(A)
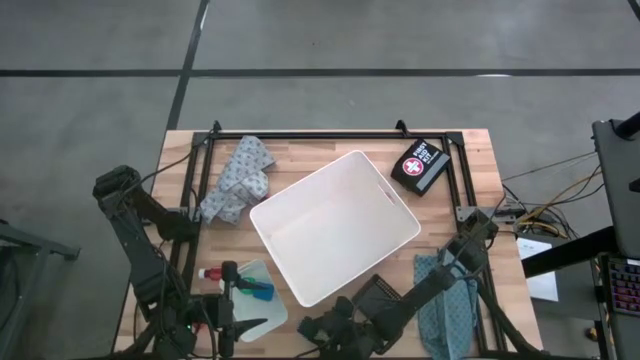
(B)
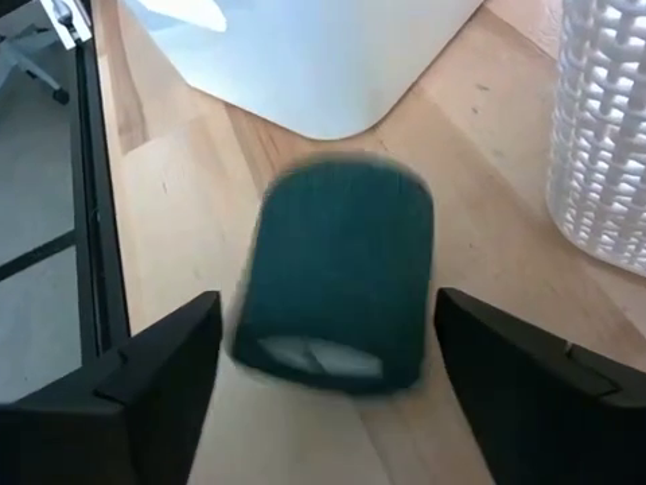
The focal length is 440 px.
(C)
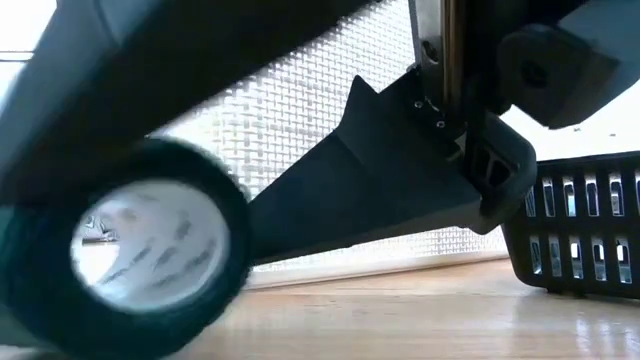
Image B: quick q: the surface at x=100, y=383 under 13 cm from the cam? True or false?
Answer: True
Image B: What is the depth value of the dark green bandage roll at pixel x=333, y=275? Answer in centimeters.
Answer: 10.3
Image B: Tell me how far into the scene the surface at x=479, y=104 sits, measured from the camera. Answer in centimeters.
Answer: 16.6
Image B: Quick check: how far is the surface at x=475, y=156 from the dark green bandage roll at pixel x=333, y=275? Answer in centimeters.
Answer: 8.2
